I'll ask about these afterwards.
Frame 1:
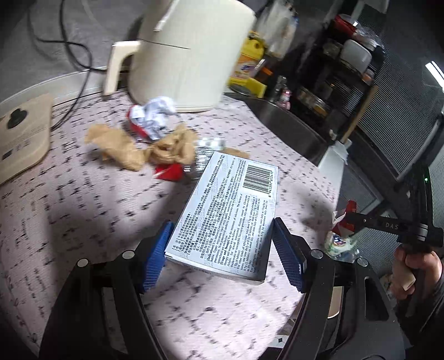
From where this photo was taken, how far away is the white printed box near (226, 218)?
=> About 11.3 cm from the camera.
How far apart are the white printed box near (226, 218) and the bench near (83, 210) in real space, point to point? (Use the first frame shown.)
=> Close to 15.4 cm.
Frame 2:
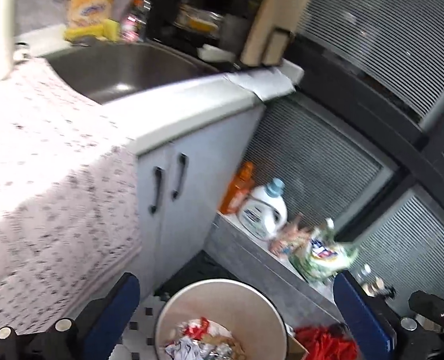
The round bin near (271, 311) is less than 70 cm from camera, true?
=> yep
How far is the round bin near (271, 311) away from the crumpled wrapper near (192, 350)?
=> Somewhere around 24.3 cm.
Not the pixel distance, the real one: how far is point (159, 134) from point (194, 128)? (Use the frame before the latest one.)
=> It's about 9.0 cm.
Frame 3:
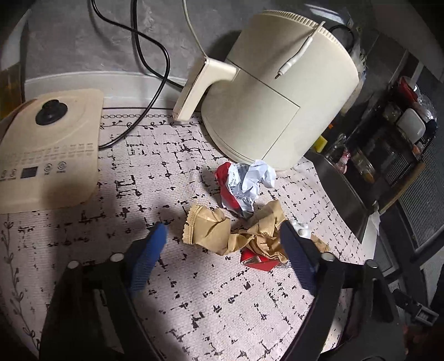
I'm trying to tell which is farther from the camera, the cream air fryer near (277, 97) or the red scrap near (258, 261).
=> The cream air fryer, by depth.
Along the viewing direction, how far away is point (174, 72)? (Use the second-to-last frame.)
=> Its depth is about 58.1 cm.
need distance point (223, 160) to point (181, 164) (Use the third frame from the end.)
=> Roughly 6.3 cm.
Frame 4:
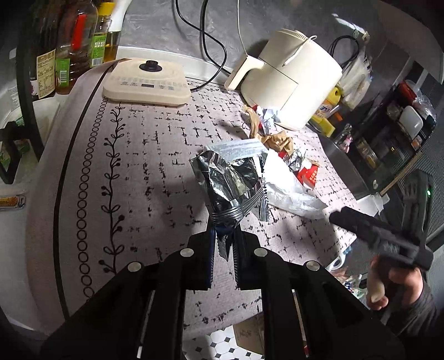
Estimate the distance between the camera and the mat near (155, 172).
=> 19.6 cm.
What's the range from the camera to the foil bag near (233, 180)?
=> It's about 10.2 cm away.
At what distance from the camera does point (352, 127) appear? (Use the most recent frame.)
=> Roughly 69.0 cm from the viewpoint.
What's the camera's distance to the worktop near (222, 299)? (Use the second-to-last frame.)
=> 13.5 cm, roughly.
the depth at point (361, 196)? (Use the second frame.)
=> I'd say 71.6 cm.
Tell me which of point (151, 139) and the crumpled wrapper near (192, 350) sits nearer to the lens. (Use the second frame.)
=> point (151, 139)
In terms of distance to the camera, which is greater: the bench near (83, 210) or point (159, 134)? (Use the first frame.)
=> Point (159, 134) is more distant.
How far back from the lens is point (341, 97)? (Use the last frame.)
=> Roughly 63.1 cm.
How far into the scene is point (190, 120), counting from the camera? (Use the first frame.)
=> 31.8 cm or so.
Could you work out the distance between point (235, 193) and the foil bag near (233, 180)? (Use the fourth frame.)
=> Around 0.8 cm, point to point.
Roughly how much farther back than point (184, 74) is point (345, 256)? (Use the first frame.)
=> 58.3 cm farther.
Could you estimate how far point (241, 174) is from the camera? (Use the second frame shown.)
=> Roughly 85.3 cm.
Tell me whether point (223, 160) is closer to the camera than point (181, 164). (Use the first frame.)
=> yep
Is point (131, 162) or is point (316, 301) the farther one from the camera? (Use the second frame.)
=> Point (316, 301) sits farther back.
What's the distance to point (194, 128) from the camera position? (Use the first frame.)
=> Depth: 30.6 cm.
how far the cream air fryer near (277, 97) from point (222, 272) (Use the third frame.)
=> Best guess: 21.6 cm.
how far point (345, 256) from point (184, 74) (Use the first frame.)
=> Straight line: 128.4 cm.
